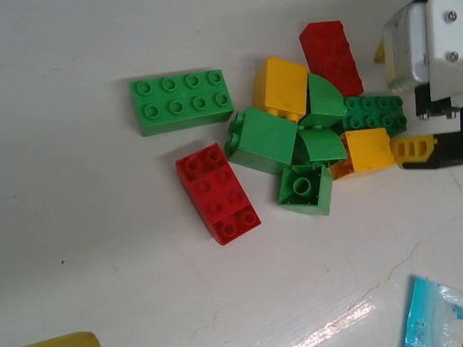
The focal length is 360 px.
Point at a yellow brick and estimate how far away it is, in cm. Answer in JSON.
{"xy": [280, 79], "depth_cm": 25.4}
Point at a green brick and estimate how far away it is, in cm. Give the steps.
Location: (175, 102)
Edge pixels: (135, 109), (227, 91)
Span in the image = √((227 − 135)² + (109 − 91)²) = 94 px
Actual span ≈ 6.3 cm
Distance from the camera = focal length × actual span / span in the image = 360 × 6.3 / 94 = 24.1 cm
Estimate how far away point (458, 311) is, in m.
0.318
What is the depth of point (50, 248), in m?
0.217
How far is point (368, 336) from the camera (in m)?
0.289
